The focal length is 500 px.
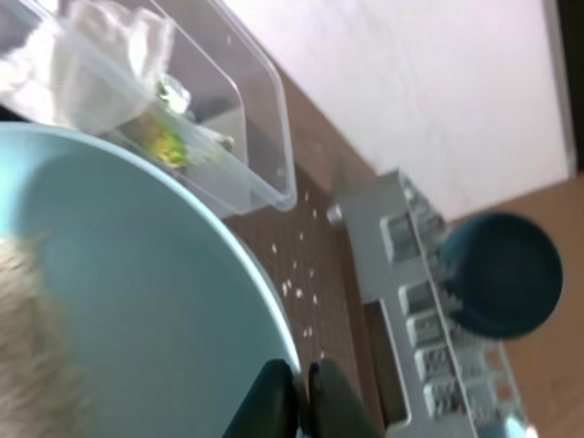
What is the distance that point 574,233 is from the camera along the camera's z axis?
1085 millimetres

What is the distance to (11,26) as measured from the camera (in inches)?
7.16

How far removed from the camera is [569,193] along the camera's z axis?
3.669 feet

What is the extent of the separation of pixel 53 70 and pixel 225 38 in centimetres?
16.2

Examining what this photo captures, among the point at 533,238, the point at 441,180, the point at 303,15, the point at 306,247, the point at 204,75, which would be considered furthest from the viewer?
the point at 441,180

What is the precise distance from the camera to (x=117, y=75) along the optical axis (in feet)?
0.673

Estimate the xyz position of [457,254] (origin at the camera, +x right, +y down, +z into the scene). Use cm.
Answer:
(27.5, 5.9, 81.7)

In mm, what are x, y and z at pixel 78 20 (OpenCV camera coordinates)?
(-110, -103, 254)

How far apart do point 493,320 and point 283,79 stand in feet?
1.594

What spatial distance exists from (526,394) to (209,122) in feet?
3.175

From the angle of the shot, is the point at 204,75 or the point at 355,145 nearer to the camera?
the point at 204,75

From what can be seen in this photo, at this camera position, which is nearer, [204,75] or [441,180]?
[204,75]

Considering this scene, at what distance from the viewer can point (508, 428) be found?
72.6 centimetres

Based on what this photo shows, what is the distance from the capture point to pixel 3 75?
0.664ft

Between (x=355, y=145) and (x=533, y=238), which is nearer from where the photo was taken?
(x=533, y=238)

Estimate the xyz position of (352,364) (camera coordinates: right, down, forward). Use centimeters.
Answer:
(6.7, 16.2, 55.3)

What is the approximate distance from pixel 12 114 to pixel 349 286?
467 millimetres

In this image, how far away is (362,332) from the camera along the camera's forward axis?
613 millimetres

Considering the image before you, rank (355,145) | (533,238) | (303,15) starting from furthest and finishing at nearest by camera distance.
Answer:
(355,145)
(533,238)
(303,15)

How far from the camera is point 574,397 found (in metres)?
0.990

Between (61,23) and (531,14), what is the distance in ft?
2.260

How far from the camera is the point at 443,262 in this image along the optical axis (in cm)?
81.6

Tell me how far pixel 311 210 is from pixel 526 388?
2.444ft
